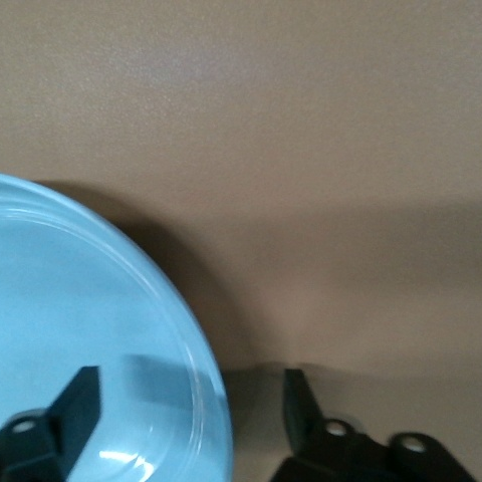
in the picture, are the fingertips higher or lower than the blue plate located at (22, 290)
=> lower
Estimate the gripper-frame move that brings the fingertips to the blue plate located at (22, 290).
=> 7.7 cm to the left, 3.7 cm up, 1.4 cm forward
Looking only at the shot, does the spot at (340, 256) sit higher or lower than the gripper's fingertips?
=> higher
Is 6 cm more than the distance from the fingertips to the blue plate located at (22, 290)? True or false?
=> false
